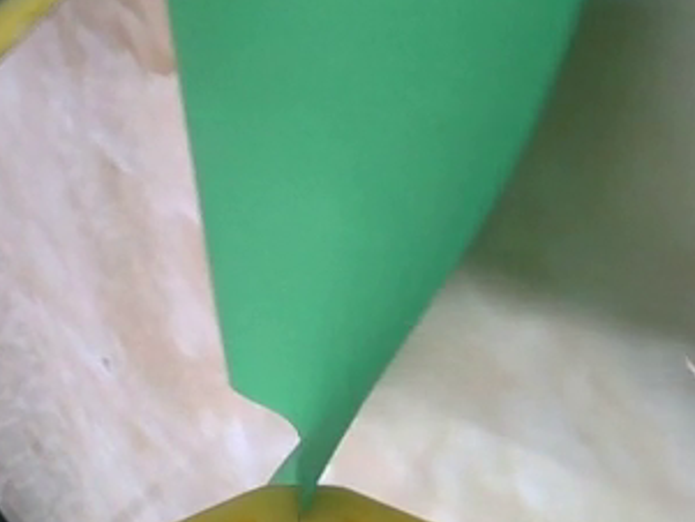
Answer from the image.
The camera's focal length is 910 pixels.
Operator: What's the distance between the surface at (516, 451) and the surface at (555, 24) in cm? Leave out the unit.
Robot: 5.8
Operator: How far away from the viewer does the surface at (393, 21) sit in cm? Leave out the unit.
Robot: 10.3
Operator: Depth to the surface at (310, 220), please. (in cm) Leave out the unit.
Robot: 13.1
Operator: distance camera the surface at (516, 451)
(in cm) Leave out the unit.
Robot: 12.2
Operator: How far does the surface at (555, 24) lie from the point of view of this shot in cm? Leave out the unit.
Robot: 8.8
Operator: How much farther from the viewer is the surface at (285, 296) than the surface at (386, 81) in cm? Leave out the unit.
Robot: 3.5
